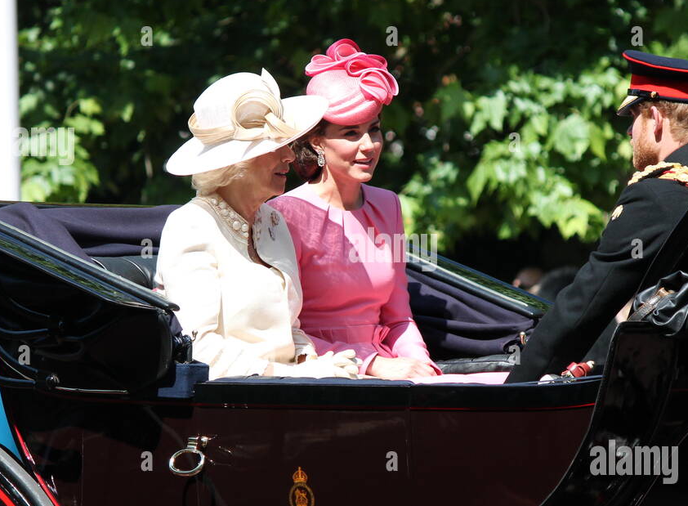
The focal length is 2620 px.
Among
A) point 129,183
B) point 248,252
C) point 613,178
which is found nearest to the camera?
point 248,252

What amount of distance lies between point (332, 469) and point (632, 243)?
0.78 meters

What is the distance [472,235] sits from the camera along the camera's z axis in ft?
46.2

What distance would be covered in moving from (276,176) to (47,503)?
1.48m

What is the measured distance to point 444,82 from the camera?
1302cm

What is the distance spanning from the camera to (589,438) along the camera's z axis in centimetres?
508

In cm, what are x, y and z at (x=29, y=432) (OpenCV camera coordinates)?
(-70, 40, 583)

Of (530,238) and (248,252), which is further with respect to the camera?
(530,238)

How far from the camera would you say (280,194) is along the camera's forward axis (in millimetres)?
6823

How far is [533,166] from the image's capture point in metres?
11.9

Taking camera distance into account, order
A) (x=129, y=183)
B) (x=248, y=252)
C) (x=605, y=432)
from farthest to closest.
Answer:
(x=129, y=183) → (x=248, y=252) → (x=605, y=432)

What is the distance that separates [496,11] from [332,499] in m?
7.33

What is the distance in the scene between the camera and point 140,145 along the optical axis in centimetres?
1365

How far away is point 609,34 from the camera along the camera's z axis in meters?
12.2

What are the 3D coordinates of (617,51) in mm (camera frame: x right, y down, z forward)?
(1290, -949, 12367)

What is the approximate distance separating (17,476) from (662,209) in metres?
1.46

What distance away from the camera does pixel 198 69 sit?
12833mm

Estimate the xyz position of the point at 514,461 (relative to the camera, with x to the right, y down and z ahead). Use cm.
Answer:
(34, 41, 520)

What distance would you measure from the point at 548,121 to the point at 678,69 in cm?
595

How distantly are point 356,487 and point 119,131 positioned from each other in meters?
7.79

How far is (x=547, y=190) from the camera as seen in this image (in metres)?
11.9

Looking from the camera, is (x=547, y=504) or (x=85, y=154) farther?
(x=85, y=154)

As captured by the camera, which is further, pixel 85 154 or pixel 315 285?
pixel 85 154
